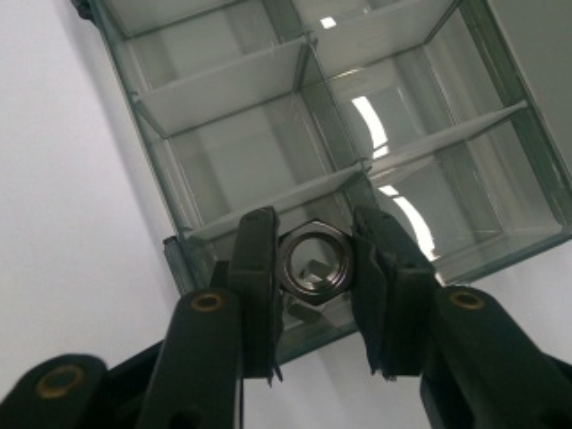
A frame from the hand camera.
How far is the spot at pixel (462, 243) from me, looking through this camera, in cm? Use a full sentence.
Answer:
From the viewpoint of this photo, the spot at pixel (462, 243) is 17.1 cm away.
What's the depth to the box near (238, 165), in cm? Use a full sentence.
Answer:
Relative to the camera, the box near (238, 165) sits at a depth of 16.7 cm.
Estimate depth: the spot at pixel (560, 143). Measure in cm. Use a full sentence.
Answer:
By my estimate, the spot at pixel (560, 143) is 17.1 cm from the camera.
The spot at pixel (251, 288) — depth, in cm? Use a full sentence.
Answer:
The range from the camera to the spot at pixel (251, 288) is 7.3 cm.
